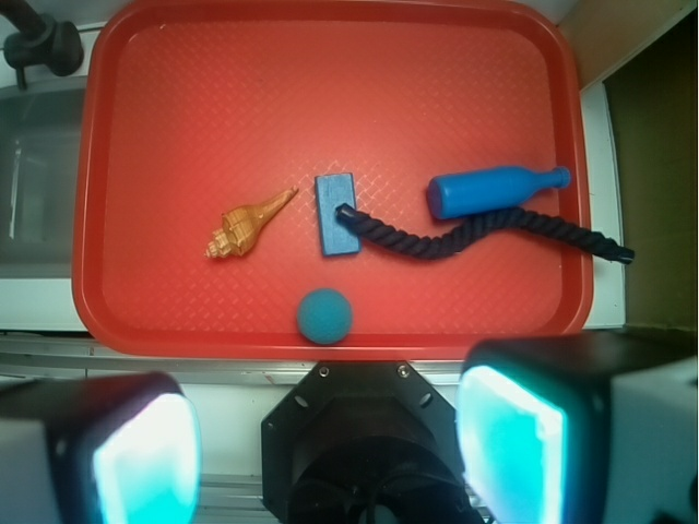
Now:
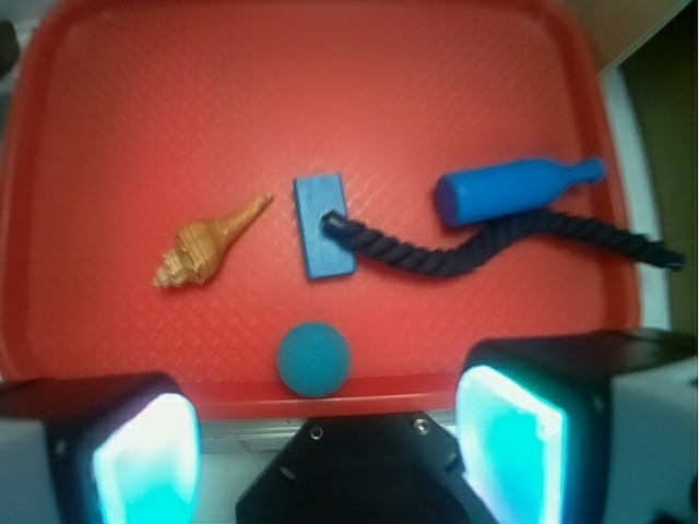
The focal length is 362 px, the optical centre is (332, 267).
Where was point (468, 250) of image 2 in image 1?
[449, 238]
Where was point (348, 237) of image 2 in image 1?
[356, 224]
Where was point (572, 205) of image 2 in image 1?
[541, 205]
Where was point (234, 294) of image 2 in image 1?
[265, 264]
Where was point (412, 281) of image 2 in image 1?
[405, 260]
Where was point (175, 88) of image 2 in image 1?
[221, 96]
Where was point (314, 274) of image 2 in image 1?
[327, 252]
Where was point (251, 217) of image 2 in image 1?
[280, 205]
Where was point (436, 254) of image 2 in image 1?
[424, 241]
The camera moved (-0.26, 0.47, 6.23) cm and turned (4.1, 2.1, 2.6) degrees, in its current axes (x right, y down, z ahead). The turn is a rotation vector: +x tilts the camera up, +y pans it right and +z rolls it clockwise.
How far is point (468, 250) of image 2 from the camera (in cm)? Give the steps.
Same point in image 1: (449, 238)
Lens distortion: small
With the camera's turn undone = (449, 238) rotated by (-4.1, -2.1, -2.6) degrees = (433, 259)
Parallax in x = 433 - 468 = -35 px
Pixels from centre = 433 - 332 = 101 px
Depth = (focal length * move right - pixels from centre * move ahead) / parallax = (362 * (-0.26) - 101 * 6.23) / (-35) = (-94.12 - 629.23) / (-35) = -723.35 / (-35) = 20.7 cm
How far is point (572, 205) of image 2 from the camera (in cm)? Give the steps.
Same point in image 1: (541, 205)
Lens distortion: too large to triangulate
Depth ~ 24.2 cm
